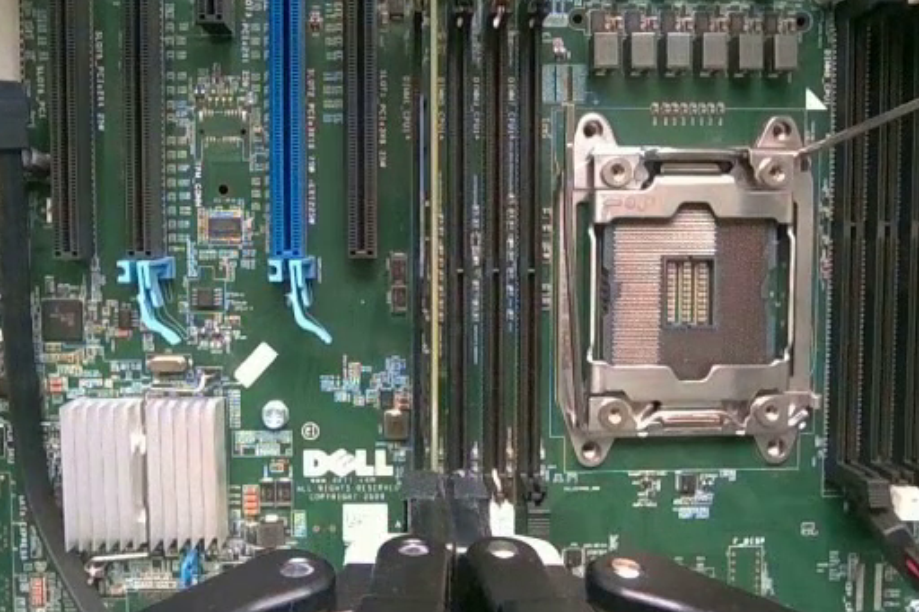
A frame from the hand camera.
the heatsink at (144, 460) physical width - 4.5 cm
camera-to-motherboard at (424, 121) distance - 20.3 cm
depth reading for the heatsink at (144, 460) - 19.9 cm
